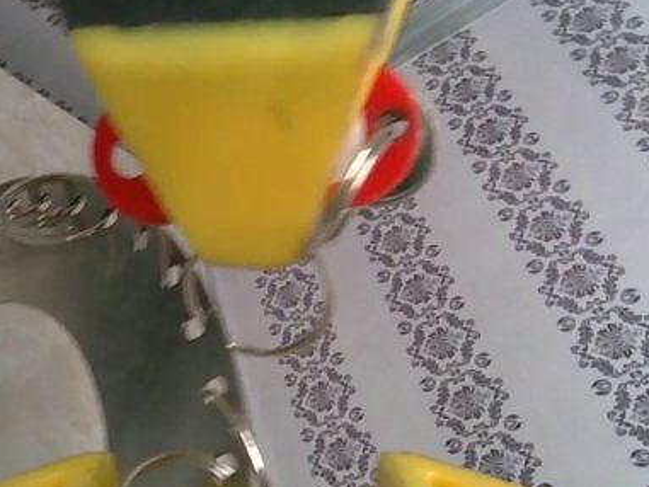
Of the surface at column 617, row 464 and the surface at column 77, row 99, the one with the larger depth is the surface at column 77, row 99.
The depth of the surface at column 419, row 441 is 63.7 centimeters.
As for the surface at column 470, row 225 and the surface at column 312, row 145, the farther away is the surface at column 470, row 225.
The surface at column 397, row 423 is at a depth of 65.1 centimeters.
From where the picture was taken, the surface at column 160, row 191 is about 8.6 centimeters away.
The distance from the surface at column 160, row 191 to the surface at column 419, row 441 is 59.3 centimeters.
